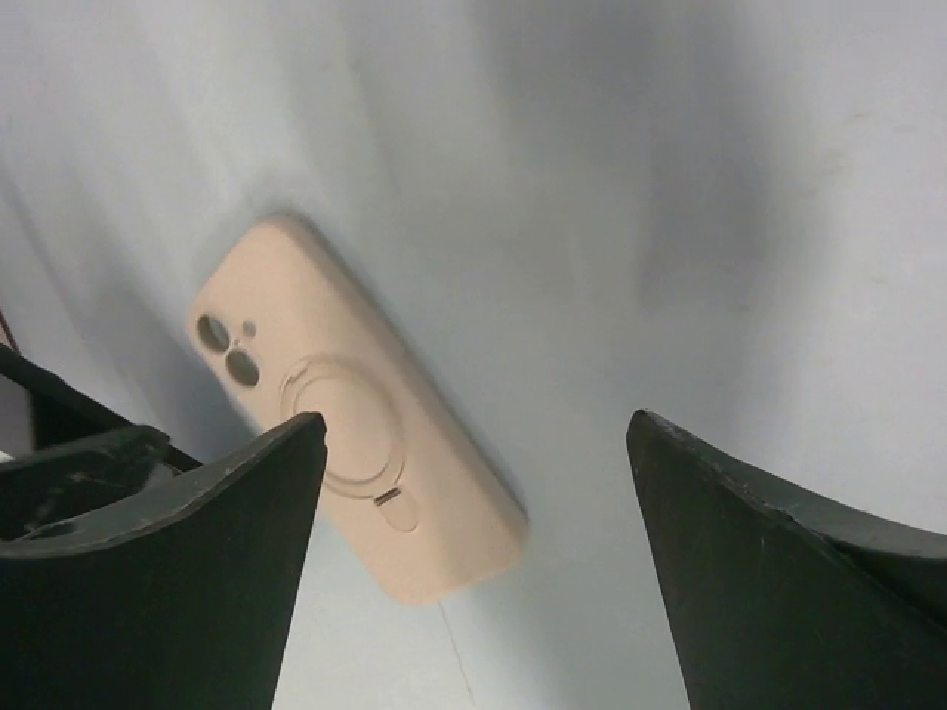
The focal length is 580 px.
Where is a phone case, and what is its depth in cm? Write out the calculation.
Position in the image: (348, 407)
Opposite edges: (228, 254), (482, 577)
Size in pixels = sqrt((482 - 228)^2 + (577 - 254)^2) = 411 px
Physical size ≈ 15.5 cm
Depth = focal length * physical size / size in pixels = 580 * 15.5 / 411 = 21.9 cm
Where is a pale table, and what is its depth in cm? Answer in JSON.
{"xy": [696, 178], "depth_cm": 14.9}
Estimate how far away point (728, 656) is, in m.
0.091
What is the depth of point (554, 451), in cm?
19.3
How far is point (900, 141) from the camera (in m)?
0.129
